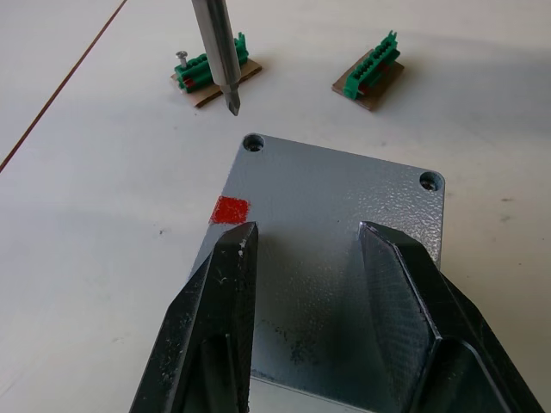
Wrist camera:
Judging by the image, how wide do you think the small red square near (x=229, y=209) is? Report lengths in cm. Approximately 1.1 centimeters.
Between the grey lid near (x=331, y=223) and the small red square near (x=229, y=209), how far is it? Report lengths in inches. Approximately 1.3 inches.
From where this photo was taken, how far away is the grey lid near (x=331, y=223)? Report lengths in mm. Approximately 104 millimeters.
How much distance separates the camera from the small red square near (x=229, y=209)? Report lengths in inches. Approximately 4.2 inches.
